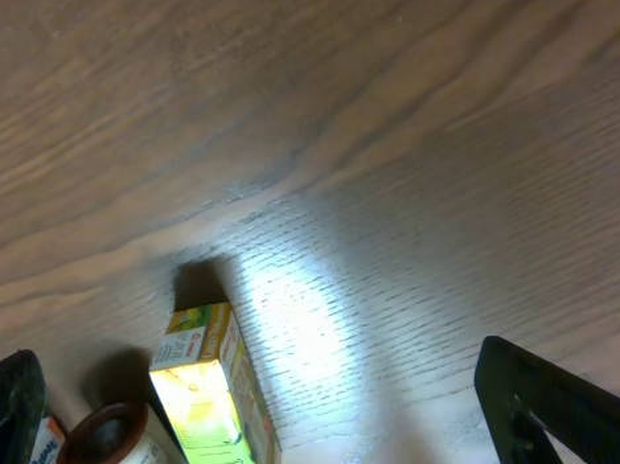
**What's the distance to the package at pixel (202, 370) from the camera position? Tell me briefly.**
The depth of the package at pixel (202, 370) is 21.5 cm.

